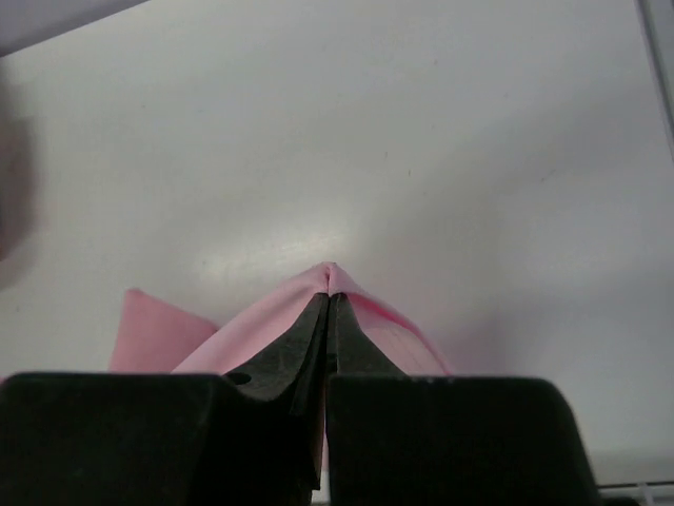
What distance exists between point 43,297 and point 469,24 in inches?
27.26

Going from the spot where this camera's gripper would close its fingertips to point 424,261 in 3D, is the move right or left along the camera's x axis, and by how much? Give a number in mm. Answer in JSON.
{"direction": "right", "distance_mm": 97}

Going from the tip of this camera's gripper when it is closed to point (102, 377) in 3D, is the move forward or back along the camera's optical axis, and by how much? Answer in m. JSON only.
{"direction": "back", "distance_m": 0.115}

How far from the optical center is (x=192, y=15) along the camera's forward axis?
1.858 ft

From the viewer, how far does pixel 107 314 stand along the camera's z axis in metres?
0.581

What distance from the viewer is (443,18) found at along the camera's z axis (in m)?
0.486

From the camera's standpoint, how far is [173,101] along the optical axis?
56.5cm

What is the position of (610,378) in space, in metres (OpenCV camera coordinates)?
(0.280, 0.136, 0.434)

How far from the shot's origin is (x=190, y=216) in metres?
0.553

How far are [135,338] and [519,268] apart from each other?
1.663ft

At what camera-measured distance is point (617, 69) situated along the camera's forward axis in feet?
1.445

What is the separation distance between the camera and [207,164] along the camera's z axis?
0.550 meters

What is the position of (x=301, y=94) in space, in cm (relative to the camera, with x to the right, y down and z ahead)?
(-5.6, -19.8, 52.3)

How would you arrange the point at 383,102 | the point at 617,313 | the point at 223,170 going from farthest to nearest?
the point at 223,170 > the point at 383,102 > the point at 617,313

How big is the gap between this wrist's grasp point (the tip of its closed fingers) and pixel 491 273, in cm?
35.8

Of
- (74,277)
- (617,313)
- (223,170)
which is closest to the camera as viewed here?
(617,313)

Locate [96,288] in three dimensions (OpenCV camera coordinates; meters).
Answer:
(-0.356, 0.053, 0.586)

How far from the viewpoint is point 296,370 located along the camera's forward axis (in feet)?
0.264

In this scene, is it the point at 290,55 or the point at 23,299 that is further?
the point at 23,299

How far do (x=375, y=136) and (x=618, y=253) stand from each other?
0.975 feet

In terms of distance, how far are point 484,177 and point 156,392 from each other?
0.478 meters

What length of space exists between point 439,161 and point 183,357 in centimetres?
41.0

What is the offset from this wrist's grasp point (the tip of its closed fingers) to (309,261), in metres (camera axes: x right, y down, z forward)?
(-0.040, -0.005, 0.365)

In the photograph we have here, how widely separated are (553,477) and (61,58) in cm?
79.5

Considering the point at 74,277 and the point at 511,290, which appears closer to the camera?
the point at 511,290

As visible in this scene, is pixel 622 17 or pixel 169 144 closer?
pixel 622 17

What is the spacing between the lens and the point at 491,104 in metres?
0.469
